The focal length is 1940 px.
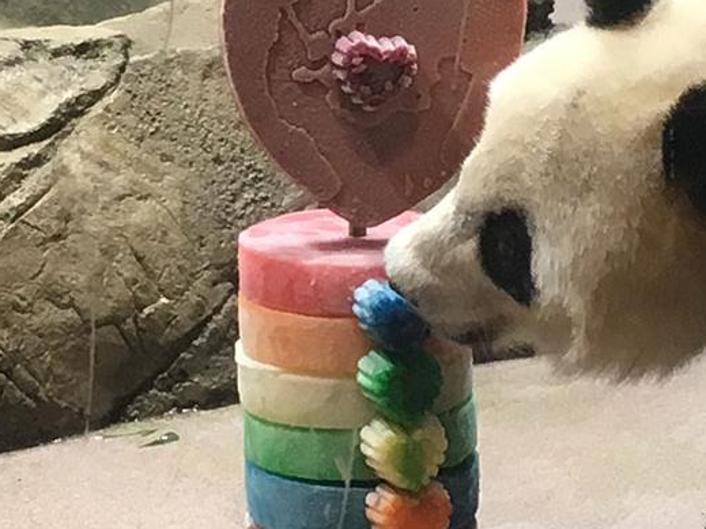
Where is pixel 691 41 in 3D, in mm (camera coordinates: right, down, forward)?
(278, -183, 1597)

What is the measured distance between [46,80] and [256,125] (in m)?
0.73

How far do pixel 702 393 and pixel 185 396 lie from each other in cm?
66

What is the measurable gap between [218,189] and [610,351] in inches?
38.9

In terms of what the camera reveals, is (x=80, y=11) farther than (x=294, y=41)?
Yes

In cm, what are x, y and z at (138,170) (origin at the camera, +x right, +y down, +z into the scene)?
(-28, -12, 250)

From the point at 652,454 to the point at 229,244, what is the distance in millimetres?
622

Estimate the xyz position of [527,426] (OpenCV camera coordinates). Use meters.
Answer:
(0.22, 0.20, 2.43)

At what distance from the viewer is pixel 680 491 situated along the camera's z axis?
222cm

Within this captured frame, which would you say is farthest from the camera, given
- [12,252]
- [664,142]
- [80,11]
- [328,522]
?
[80,11]

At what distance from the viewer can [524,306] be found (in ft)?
5.55

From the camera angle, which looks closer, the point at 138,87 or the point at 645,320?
the point at 645,320

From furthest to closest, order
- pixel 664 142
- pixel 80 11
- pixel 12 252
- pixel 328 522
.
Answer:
pixel 80 11 → pixel 12 252 → pixel 328 522 → pixel 664 142

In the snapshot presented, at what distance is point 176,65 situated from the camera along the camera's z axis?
8.31ft

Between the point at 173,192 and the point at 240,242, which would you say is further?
the point at 173,192

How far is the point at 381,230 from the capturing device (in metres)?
1.92

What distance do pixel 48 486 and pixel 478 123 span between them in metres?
0.79

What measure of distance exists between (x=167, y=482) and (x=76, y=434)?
206 mm

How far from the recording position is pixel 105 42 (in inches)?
100

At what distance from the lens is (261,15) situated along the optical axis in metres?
1.81

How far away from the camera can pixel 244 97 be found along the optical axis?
5.97ft

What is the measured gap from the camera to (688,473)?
2.26 meters

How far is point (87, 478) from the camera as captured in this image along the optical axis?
232 centimetres
